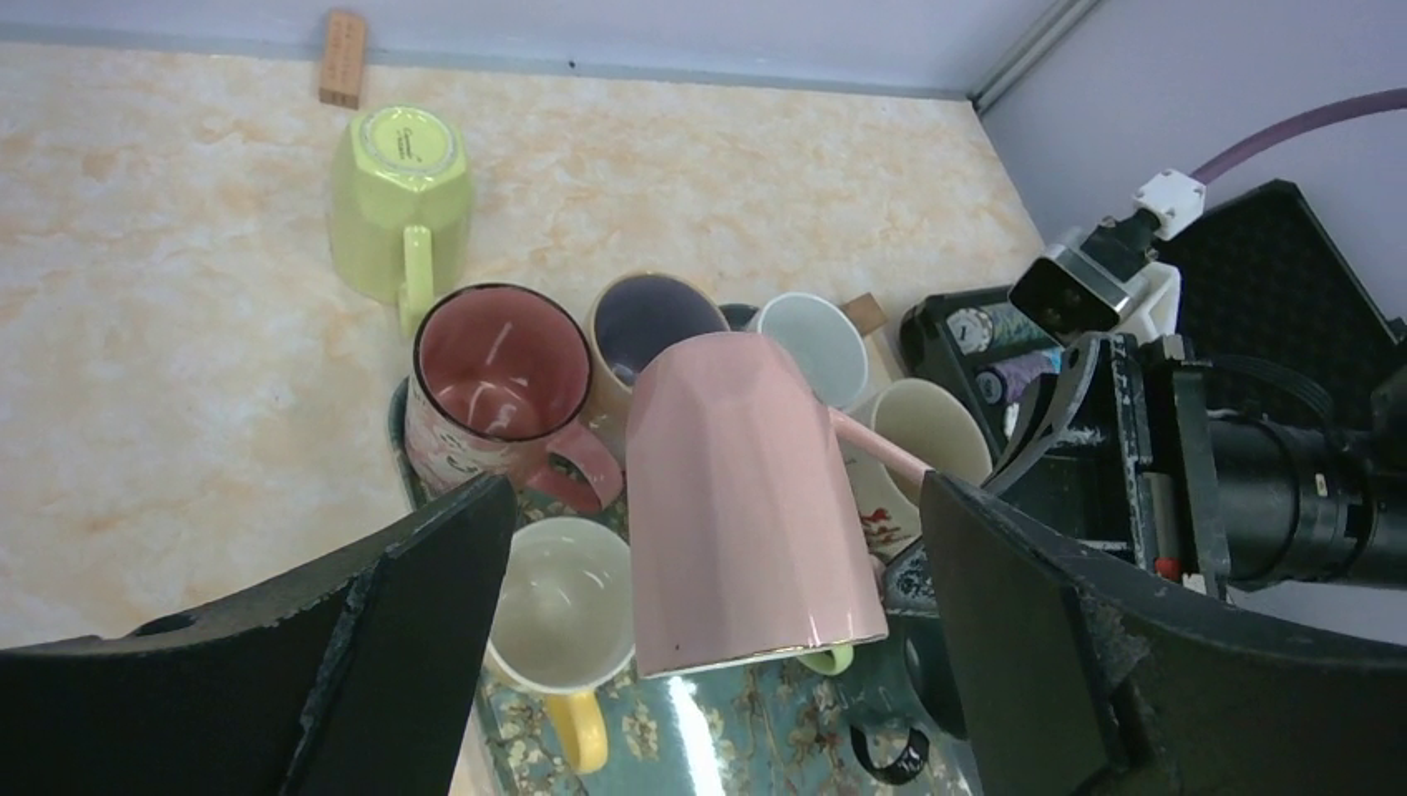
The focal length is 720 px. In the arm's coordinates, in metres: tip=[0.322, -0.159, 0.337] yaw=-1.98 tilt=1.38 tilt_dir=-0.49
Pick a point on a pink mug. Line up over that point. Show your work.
Pink mug: pixel (749, 556)
Where the gripper would land: (487, 673)
Gap right in the picture ~ 0.038 m
Gap up in the picture ~ 0.006 m
Picture right, in the arm's axes = (cos(yaw), sin(yaw)) = (cos(-1.98), sin(-1.98)) = (-0.398, -0.917)
Picture up, in the arm's axes = (-sin(yaw), cos(yaw)) = (0.917, -0.398)
Move = gap right * picture right + gap up * picture up = 0.038 * (-0.398, -0.917) + 0.006 * (0.917, -0.398) = (-0.010, -0.037) m
Target = tip + move = (0.322, -0.159) + (-0.010, -0.037) = (0.312, -0.196) m
Length of the move = sqrt((-0.010)**2 + (-0.037)**2) = 0.038 m
Lined up before the move (within 0.02 m)? 0.038 >= 0.02, so no
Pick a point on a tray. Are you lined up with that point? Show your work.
Tray: pixel (730, 730)
Where the gripper would land: (487, 673)
Gap right in the picture ~ 0.152 m
Gap up in the picture ~ -0.024 m
Picture right, in the arm's axes = (cos(yaw), sin(yaw)) = (cos(-1.98), sin(-1.98)) = (-0.398, -0.917)
Picture up, in the arm's axes = (-sin(yaw), cos(yaw)) = (0.917, -0.398)
Move = gap right * picture right + gap up * picture up = 0.152 * (-0.398, -0.917) + (-0.024) * (0.917, -0.398) = (-0.083, -0.130) m
Target = tip + move = (0.322, -0.159) + (-0.083, -0.130) = (0.239, -0.289) m
Length of the move = sqrt((-0.083)**2 + (-0.130)**2) = 0.154 m
Lined up (within 0.02 m)? 0.154 >= 0.02, so no
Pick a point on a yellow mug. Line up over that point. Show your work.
Yellow mug: pixel (402, 183)
Where the gripper would land: (487, 673)
Gap right in the picture ~ -0.097 m
Gap up in the picture ~ 0.229 m
Picture right, in the arm's axes = (cos(yaw), sin(yaw)) = (cos(-1.98), sin(-1.98)) = (-0.398, -0.917)
Picture up, in the arm's axes = (-sin(yaw), cos(yaw)) = (0.917, -0.398)
Move = gap right * picture right + gap up * picture up = -0.097 * (-0.398, -0.917) + 0.229 * (0.917, -0.398) = (0.249, -0.002) m
Target = tip + move = (0.322, -0.159) + (0.249, -0.002) = (0.571, -0.161) m
Length of the move = sqrt(0.249**2 + (-0.002)**2) = 0.249 m
Lined up before the move (within 0.02 m)? 0.249 >= 0.02, so no
